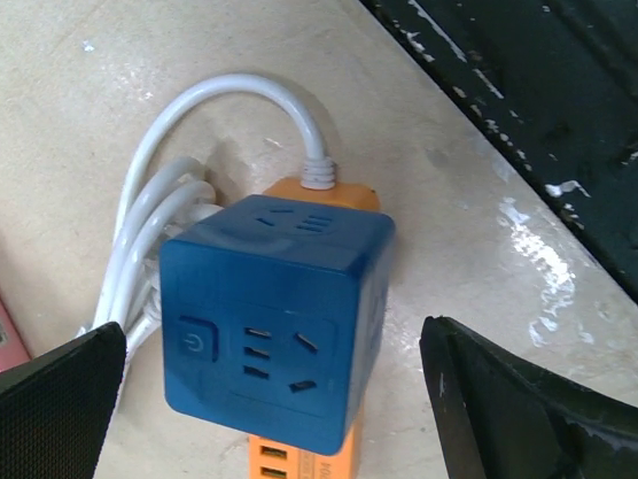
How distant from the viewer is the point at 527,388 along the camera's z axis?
0.307ft

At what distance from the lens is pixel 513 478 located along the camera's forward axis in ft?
0.296

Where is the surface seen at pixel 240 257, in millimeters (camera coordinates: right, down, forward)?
(-21, 5, 132)

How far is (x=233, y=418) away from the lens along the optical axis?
148mm

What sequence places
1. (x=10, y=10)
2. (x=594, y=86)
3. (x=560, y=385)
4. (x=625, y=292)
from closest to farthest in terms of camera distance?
(x=560, y=385), (x=594, y=86), (x=625, y=292), (x=10, y=10)

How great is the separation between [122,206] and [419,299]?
0.146m

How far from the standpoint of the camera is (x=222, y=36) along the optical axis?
20.5cm

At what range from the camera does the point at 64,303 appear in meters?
0.270

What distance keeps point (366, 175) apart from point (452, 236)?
1.73 inches

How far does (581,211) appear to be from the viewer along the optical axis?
0.621ft

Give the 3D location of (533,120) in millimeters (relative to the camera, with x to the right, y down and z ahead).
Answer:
(79, -44, 184)

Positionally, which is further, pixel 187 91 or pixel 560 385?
pixel 187 91

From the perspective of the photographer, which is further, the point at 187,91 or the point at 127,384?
the point at 127,384

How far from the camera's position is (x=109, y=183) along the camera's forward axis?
239mm

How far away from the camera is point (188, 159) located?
0.212 m

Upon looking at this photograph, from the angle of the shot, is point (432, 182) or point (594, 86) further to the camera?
point (432, 182)

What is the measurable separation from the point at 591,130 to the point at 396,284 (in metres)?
0.096

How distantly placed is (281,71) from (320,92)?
0.018 m

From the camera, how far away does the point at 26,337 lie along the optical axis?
0.937 feet

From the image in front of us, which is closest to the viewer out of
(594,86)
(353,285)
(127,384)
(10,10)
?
(353,285)

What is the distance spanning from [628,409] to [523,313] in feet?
0.422

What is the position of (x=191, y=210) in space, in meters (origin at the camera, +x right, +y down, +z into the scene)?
(-0.054, -0.012, 0.206)

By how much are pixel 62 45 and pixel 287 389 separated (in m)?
0.191
